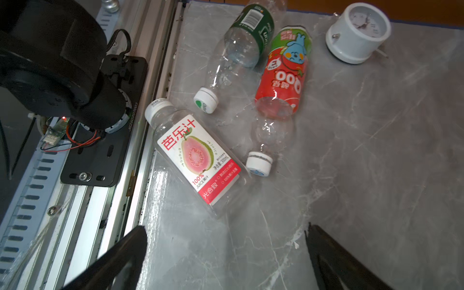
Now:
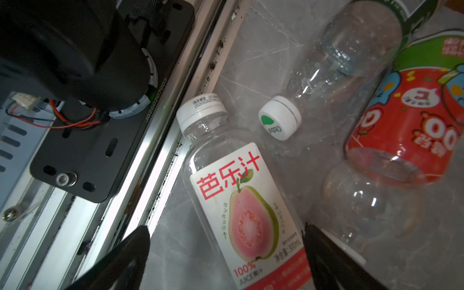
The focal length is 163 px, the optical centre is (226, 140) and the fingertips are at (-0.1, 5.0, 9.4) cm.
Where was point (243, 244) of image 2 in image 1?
[194, 166]
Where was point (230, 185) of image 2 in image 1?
[180, 138]
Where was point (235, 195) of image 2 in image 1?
[184, 142]
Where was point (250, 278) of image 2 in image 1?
[202, 182]
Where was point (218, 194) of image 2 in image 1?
[174, 145]
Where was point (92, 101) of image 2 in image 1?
[95, 122]
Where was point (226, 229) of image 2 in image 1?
[182, 161]
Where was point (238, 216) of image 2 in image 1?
[188, 152]
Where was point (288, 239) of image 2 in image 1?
[220, 157]
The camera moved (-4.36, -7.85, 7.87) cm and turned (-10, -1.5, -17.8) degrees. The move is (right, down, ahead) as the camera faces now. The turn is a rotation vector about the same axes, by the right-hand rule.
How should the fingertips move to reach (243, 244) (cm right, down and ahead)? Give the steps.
In image 1: (194, 166)
Lens distortion: small
Without the rotation = (194, 166) rotated by (10, 1.5, 17.8) degrees = (197, 128)
Disparity in y = 128 - 244 = -116 px
Pixels from centre = 128 - 140 = -12 px
Depth = (focal length × move down - pixels from centre × move ahead) / disparity = (163 × (-7.85) - (-12) × 7.87) / (-116) = (-1279.55 - (-94.44)) / (-116) = -1185.11 / (-116) = 10.2 cm
Right of the camera ≈ 1.1 cm
Down from the camera ≈ 6.1 cm
From the fingertips = (right, down, depth) - fingertips = (1.1, 6.1, 10.2) - (-0.1, 5.0, 9.4) = (1.2, 1.1, 0.8) cm
Between the fingers? maybe
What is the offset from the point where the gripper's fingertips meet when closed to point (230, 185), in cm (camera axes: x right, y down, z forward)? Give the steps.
In image 1: (180, 138)
Lens distortion: small
Without the rotation = (180, 138) rotated by (10, 1.5, 17.8) degrees = (191, 96)
Disparity in y = 96 - 185 = -89 px
Pixels from centre = 96 - 140 = -44 px
Depth = (focal length × move down - pixels from centre × move ahead) / disparity = (163 × (-7.85) - (-44) × 7.87) / (-89) = (-1279.55 - (-346.28)) / (-89) = -933.27 / (-89) = 10.5 cm
Right of the camera ≈ 0.2 cm
Down from the camera ≈ 2.7 cm
From the fingertips = (right, down, depth) - fingertips = (0.2, 2.7, 10.5) - (-0.1, 5.0, 9.4) = (0.3, -2.3, 1.1) cm
Between the fingers? no
